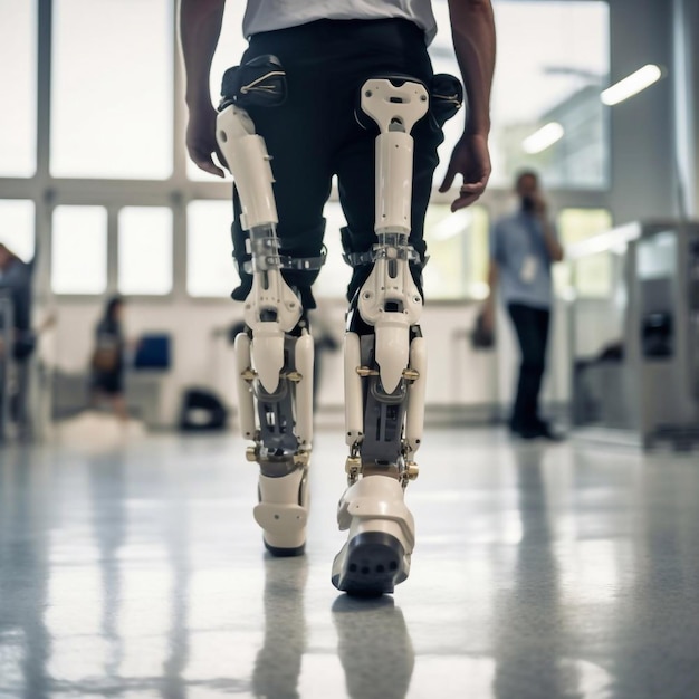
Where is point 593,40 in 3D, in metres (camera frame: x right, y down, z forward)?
(2.42, -3.06, 9.89)

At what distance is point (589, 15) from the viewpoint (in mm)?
9922

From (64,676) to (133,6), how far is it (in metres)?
9.34

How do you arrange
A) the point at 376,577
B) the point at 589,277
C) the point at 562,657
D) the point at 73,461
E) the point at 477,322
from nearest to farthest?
the point at 562,657, the point at 376,577, the point at 73,461, the point at 589,277, the point at 477,322

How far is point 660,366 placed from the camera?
5277mm

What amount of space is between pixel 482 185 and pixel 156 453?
3880 mm

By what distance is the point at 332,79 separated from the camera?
160 cm

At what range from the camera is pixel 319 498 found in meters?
2.94

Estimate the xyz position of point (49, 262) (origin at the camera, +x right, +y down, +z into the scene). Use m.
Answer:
(-2.75, -0.79, 9.16)

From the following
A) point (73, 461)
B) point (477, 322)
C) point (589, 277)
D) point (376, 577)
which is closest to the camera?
point (376, 577)

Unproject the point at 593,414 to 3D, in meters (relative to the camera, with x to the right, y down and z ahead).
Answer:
(1.51, 0.40, 6.17)

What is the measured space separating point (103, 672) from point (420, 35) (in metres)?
1.13

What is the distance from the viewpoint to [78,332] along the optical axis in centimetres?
910

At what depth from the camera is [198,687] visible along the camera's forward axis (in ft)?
3.31

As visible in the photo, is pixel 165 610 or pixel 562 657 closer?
pixel 562 657

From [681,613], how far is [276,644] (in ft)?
1.82

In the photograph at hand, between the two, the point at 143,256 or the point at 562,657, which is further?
the point at 143,256

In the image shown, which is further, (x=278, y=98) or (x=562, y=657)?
(x=278, y=98)

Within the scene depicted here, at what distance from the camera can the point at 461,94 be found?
164cm

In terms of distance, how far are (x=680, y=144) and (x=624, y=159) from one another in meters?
0.53

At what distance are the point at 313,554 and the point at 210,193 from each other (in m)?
7.82

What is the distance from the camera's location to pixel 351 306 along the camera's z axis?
1.60 m

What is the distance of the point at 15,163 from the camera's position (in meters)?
9.23
